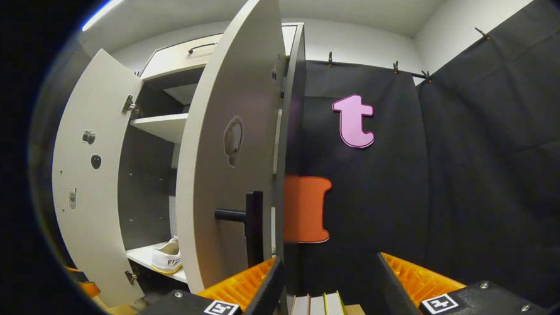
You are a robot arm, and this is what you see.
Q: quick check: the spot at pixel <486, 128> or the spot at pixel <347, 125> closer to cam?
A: the spot at pixel <486, 128>
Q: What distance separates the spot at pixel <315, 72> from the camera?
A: 92.7 centimetres
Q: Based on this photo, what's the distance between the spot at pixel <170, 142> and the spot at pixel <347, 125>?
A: 74.7 centimetres
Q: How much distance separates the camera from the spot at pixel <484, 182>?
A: 41.4 centimetres
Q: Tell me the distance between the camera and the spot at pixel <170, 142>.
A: 73.2 centimetres
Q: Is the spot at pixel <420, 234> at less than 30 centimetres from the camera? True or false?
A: false
